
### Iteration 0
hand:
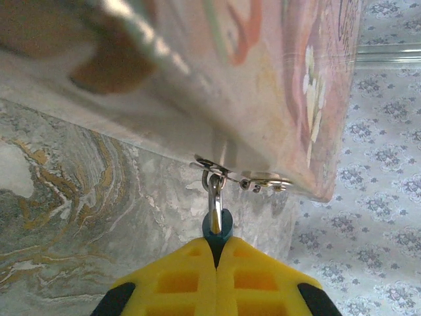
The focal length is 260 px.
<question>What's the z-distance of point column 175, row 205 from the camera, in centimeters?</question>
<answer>17.8</answer>

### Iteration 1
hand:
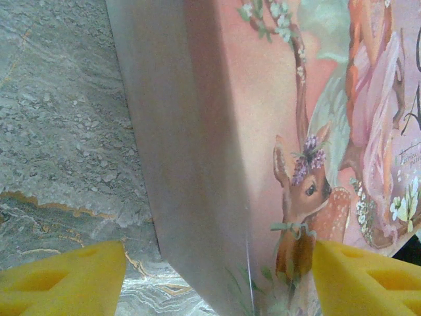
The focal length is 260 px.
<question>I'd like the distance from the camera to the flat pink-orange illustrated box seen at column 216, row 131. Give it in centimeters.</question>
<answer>7.4</answer>
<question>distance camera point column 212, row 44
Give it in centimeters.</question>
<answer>6.5</answer>
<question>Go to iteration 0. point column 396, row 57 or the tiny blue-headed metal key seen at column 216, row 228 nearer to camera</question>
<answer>tiny blue-headed metal key seen at column 216, row 228</answer>
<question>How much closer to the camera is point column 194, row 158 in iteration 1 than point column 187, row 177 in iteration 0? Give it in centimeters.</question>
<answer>9.9</answer>
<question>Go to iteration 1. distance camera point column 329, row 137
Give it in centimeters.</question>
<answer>9.5</answer>
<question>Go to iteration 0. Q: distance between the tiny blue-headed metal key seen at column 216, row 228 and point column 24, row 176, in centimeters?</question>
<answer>7.2</answer>
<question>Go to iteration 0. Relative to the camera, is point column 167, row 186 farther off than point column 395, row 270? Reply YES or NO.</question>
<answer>NO</answer>
